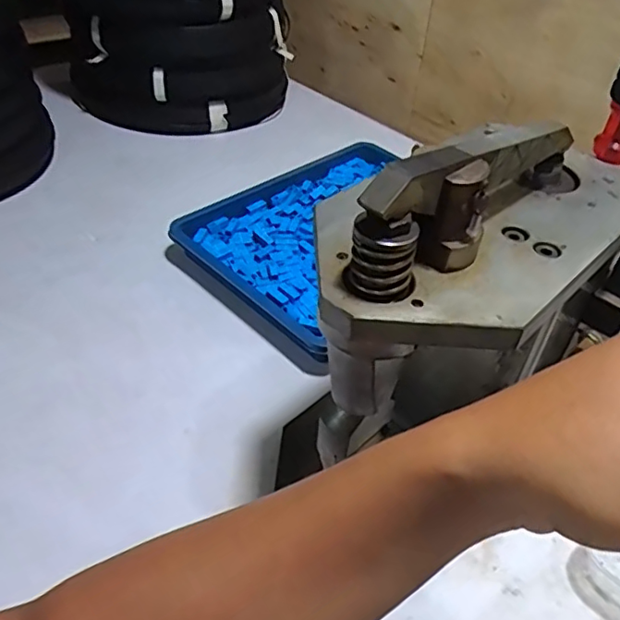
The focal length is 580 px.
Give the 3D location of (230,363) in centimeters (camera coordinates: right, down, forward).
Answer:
(-7.1, 4.8, 53.0)

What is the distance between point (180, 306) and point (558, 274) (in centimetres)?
38.1

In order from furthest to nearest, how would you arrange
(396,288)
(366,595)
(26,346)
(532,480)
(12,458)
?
(26,346), (12,458), (396,288), (366,595), (532,480)

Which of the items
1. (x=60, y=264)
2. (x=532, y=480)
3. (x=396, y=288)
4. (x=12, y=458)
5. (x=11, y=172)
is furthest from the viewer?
(x=11, y=172)

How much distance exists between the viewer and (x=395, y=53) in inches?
36.95

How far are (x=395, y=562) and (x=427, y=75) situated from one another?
34.30 inches

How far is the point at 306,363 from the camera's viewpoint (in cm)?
51.5

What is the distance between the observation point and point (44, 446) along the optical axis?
449 millimetres

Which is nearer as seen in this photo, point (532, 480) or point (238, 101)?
point (532, 480)

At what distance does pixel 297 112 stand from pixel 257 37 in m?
0.158

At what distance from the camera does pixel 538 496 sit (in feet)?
0.607

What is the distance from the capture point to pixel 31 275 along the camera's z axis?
57.6 cm

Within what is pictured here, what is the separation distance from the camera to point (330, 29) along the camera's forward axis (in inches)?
39.20

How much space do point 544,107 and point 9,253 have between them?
28.09 inches

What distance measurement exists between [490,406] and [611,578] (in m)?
0.280

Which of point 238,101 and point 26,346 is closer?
point 26,346

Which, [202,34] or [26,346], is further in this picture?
[202,34]

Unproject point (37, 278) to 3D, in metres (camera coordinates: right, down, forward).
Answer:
(-0.260, -0.030, 0.575)

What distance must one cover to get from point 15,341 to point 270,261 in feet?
0.793

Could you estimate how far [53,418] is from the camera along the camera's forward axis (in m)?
0.466

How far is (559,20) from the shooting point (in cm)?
74.0

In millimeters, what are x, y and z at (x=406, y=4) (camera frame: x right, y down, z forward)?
(150, -474, 887)

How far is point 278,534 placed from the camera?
0.239m
